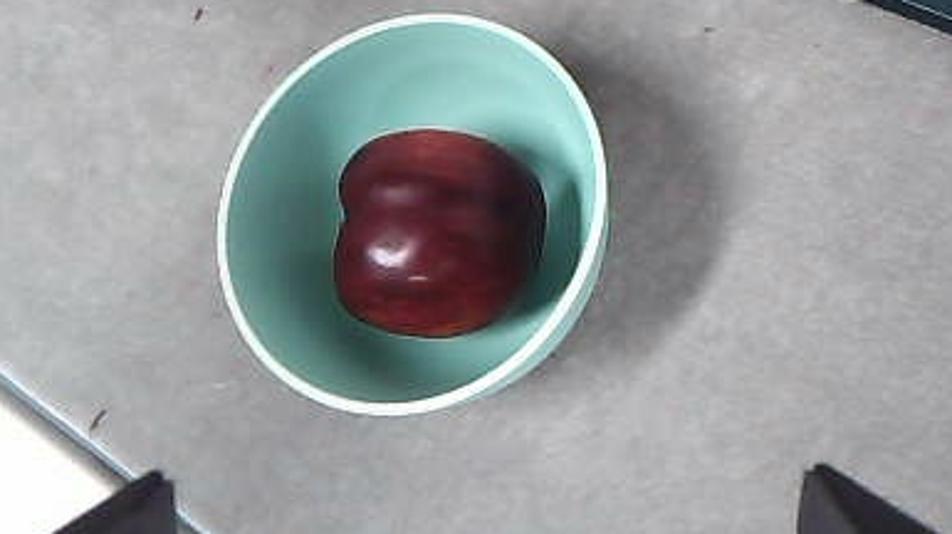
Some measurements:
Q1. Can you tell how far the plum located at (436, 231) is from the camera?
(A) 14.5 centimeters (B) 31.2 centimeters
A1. B

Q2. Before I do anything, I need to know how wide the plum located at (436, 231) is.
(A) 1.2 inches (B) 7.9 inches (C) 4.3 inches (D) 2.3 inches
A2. D

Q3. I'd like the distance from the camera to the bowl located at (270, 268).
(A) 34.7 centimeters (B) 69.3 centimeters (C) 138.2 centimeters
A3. A

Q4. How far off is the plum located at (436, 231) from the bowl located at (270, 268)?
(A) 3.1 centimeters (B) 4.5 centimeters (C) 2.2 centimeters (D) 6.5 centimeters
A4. D

